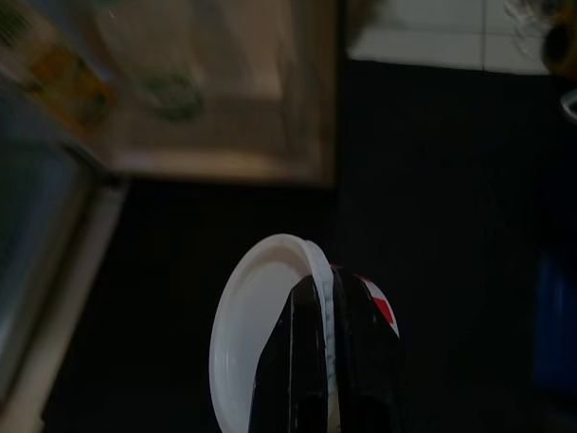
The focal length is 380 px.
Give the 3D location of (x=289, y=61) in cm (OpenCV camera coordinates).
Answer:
(0.1, -15.4, 37.3)

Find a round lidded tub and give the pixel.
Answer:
(261, 337)

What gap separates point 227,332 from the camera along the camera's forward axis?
0.154 meters

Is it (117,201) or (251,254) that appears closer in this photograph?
(251,254)

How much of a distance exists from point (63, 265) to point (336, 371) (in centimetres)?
82.8

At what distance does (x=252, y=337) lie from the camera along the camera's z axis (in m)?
0.144

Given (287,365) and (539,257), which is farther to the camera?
(539,257)

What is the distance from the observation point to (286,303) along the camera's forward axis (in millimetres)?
89

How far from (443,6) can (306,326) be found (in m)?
1.011

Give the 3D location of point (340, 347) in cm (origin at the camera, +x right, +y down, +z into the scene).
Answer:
(1.1, 2.7, 7.8)

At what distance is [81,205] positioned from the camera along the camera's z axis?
0.792 m

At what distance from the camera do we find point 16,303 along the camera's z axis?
0.673m

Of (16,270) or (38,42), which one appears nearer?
(38,42)

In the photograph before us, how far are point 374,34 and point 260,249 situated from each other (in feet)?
2.872

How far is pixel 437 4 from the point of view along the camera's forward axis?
87.8 centimetres

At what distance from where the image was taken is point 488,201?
67.2 centimetres

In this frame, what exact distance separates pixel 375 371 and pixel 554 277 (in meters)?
0.685

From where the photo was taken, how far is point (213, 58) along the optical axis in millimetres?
385
